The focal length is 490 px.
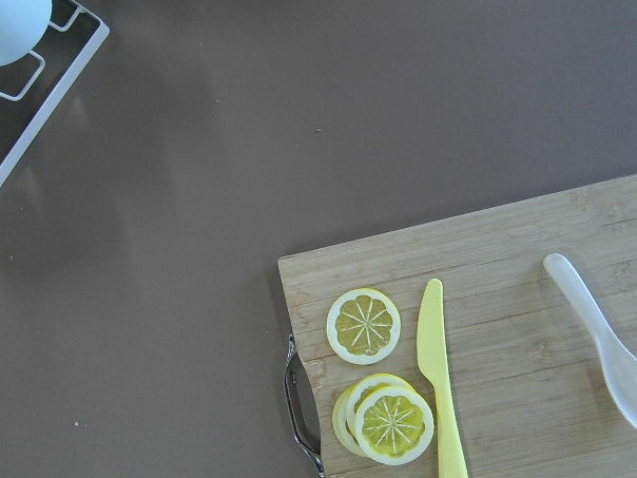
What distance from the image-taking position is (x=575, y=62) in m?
0.404

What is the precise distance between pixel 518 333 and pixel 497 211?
0.095 metres

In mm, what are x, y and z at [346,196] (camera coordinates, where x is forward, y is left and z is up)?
(406, -23, 35)

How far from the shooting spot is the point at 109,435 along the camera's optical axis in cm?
40.2

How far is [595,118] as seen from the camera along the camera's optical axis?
40.0 centimetres

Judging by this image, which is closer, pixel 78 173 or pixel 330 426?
pixel 330 426

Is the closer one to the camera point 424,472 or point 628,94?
point 424,472

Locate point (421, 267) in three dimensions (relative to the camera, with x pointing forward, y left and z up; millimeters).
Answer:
(384, -80, -22)

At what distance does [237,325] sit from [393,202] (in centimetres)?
16.4

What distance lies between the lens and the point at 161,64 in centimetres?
42.0

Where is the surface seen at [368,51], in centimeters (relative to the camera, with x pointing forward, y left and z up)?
(41.3, -4.2, 15.7)

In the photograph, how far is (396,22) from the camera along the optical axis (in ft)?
1.355

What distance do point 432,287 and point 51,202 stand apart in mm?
327

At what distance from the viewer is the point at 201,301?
40.6 cm

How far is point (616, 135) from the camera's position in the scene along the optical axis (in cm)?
39.9

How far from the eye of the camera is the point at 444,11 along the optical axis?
1.351 feet

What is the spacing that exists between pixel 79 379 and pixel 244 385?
0.139 metres

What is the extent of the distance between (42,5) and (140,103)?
0.104 m

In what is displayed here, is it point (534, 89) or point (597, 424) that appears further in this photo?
point (534, 89)

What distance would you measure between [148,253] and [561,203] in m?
0.335

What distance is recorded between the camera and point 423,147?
40.5cm
